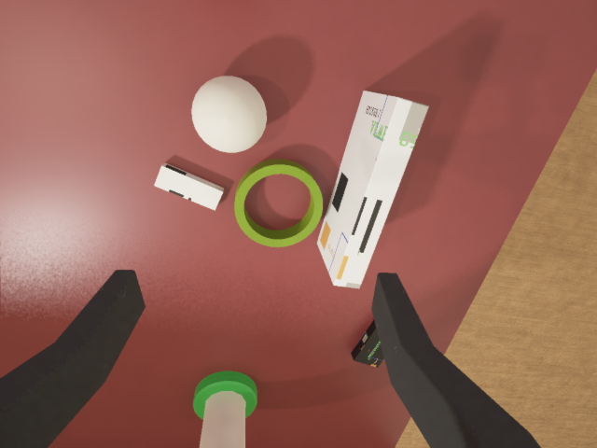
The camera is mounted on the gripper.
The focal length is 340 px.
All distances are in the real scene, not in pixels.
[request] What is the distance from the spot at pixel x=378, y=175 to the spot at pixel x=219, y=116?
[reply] Approximately 14.2cm.
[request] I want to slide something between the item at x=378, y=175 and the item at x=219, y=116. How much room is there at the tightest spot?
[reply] Approximately 9.3cm.
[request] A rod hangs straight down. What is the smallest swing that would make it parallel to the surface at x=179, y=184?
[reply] Approximately 90°.
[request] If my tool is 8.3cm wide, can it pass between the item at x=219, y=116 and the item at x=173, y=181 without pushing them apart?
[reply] No.
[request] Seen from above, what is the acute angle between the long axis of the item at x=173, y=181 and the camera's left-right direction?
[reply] Approximately 28°.
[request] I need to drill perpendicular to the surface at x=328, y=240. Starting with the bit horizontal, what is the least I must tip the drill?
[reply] Approximately 0°.
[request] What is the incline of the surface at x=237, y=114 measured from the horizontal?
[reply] Approximately 16°.
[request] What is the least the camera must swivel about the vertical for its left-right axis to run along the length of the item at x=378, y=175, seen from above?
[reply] Approximately 76°.
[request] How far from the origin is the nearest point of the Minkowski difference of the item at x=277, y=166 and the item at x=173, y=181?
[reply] Approximately 1.4cm.
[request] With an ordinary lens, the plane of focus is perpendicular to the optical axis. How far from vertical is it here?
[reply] Approximately 64°.
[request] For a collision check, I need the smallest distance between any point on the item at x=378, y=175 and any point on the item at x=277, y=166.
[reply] Approximately 1.2cm.
